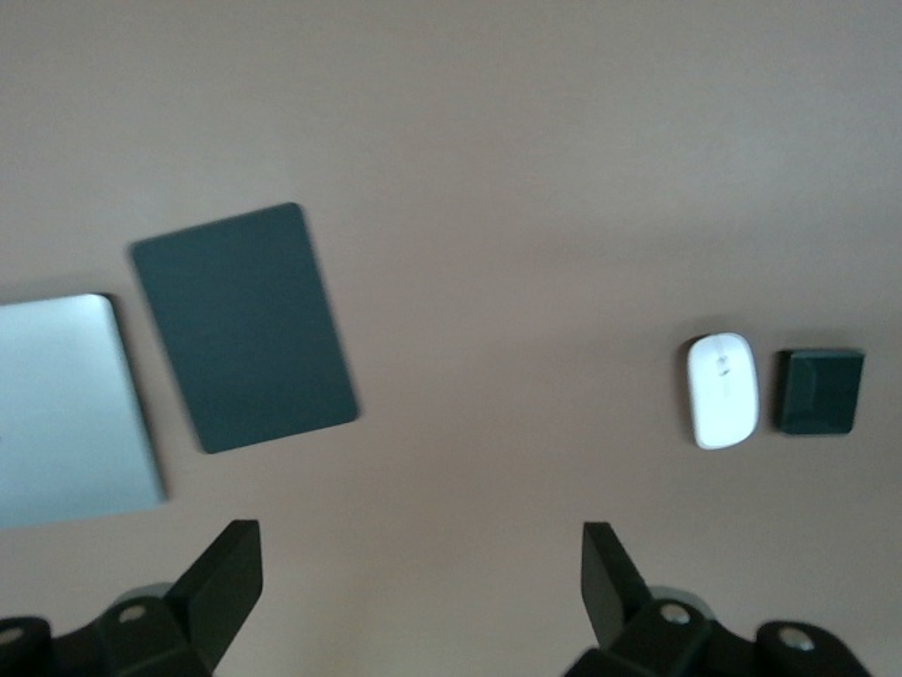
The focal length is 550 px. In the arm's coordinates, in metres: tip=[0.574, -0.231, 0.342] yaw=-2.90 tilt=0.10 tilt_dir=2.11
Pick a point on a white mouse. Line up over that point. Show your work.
White mouse: pixel (722, 363)
Going straight down, the gripper lands at: (432, 341)
Offset right in the image ~ 0.264 m
Offset up in the image ~ -0.023 m
Image right, in the arm's axes = (cos(yaw), sin(yaw)) = (cos(-2.90), sin(-2.90)) = (-0.971, -0.239)
Image up, in the arm's axes = (-sin(yaw), cos(yaw)) = (0.239, -0.971)
Move = offset right * image right + offset up * image up = 0.264 * (-0.971, -0.239) + (-0.023) * (0.239, -0.971) = (-0.262, -0.041) m
New position = tip + move = (0.574, -0.231) + (-0.262, -0.041) = (0.312, -0.272) m
Length of the move = sqrt((-0.262)**2 + (-0.041)**2) = 0.265 m
Lined up before the move (within 0.02 m)? 0.265 >= 0.02, so no
